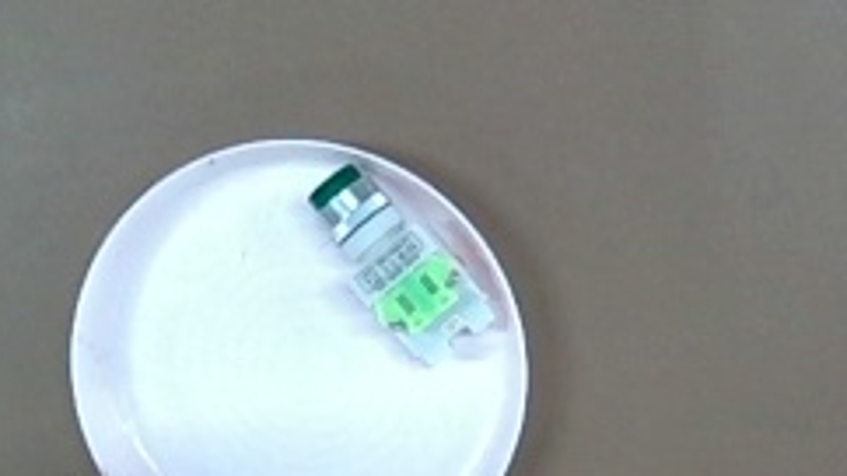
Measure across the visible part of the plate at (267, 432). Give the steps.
Actual span ≈ 18.5 cm
Edge pixels: (71, 367), (526, 367)
Apparent span = 526 - 71 = 455 px
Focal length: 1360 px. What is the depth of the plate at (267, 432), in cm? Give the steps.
Depth = focal length · actual span / apparent span = 1360 · 18.5 / 455 = 55.3 cm
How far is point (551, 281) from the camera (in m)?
0.55
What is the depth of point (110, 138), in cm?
55.1
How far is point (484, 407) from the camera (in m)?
0.56
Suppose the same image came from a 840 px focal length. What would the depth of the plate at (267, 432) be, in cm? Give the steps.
Depth = focal length · actual span / apparent span = 840 · 18.5 / 455 = 34.2 cm
